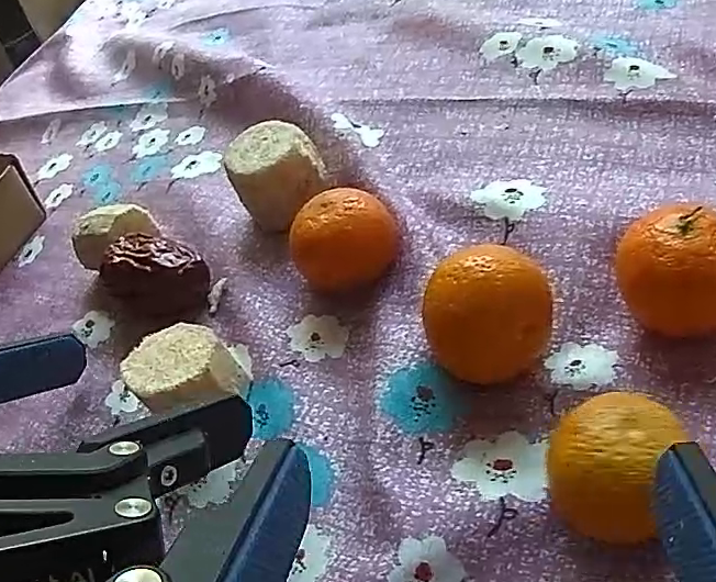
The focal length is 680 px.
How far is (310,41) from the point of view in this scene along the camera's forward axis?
1.200ft

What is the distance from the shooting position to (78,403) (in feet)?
0.77

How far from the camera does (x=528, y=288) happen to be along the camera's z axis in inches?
6.48

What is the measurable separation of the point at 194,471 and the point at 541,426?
3.48 inches

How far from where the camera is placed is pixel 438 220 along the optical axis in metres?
0.23

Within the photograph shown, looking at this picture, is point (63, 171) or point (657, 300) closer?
point (657, 300)

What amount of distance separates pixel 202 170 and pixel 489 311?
18.7cm

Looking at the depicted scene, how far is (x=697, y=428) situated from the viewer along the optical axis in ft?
0.49

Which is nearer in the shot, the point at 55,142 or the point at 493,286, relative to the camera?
the point at 493,286

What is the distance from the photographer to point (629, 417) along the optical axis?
134mm

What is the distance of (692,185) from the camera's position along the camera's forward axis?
200mm

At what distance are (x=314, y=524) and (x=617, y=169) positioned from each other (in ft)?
0.50

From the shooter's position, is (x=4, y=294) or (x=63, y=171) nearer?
(x=4, y=294)

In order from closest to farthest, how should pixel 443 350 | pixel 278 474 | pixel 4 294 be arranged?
1. pixel 278 474
2. pixel 443 350
3. pixel 4 294

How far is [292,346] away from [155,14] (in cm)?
41.6

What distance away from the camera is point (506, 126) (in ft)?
0.82

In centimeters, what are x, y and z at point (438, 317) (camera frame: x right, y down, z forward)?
(2.1, 0.7, 17.3)

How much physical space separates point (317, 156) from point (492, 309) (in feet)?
0.37

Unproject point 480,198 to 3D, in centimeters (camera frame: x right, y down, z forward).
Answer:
(4.1, -3.2, 22.5)

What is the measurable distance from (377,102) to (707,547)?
243 millimetres

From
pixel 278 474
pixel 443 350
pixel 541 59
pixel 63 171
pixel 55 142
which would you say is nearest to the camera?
pixel 278 474

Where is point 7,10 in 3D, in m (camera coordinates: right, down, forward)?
(-1.079, -0.804, 1.691)

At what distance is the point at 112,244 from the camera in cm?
24.6
